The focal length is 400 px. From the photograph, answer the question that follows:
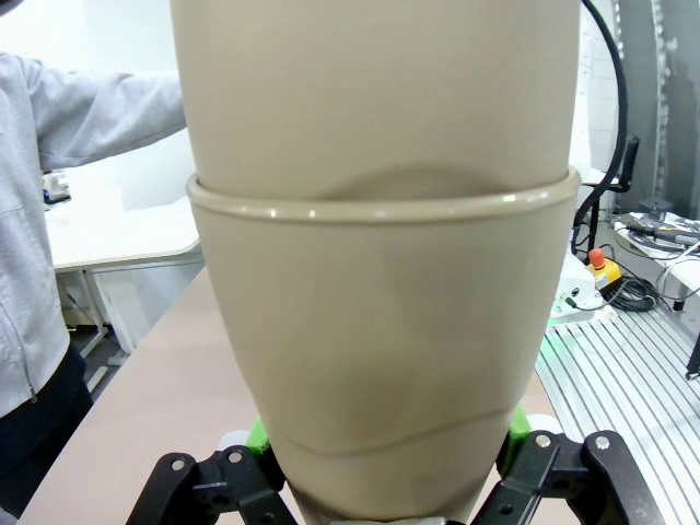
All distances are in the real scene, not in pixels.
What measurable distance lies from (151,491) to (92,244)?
1.446 m

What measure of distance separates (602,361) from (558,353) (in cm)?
9.2

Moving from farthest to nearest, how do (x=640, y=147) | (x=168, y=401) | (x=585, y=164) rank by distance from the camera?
(x=640, y=147) > (x=585, y=164) > (x=168, y=401)

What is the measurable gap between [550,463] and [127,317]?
233.3 centimetres

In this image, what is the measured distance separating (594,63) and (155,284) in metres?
4.032

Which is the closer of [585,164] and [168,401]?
[168,401]

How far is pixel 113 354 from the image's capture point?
2.136m

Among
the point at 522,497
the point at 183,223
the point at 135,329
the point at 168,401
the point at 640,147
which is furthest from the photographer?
the point at 640,147

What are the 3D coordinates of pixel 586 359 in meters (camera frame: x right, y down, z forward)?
(0.450, 0.169, 0.657)

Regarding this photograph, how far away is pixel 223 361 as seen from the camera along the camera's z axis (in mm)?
547

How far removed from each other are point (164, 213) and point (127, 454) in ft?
4.111

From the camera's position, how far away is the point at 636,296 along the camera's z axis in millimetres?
790

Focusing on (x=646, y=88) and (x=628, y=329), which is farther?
(x=646, y=88)

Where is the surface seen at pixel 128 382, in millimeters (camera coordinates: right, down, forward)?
(-330, 164, 509)

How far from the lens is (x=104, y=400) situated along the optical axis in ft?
1.534

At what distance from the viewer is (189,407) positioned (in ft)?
1.504

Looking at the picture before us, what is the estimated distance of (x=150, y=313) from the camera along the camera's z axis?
1.995m

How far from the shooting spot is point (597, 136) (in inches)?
124.68

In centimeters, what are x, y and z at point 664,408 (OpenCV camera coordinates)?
(53.7, 23.6, 50.1)

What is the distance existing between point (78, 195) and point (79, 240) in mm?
683

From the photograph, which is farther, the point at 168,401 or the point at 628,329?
the point at 628,329

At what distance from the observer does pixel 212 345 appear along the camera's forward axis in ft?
1.926

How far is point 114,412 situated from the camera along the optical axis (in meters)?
0.447
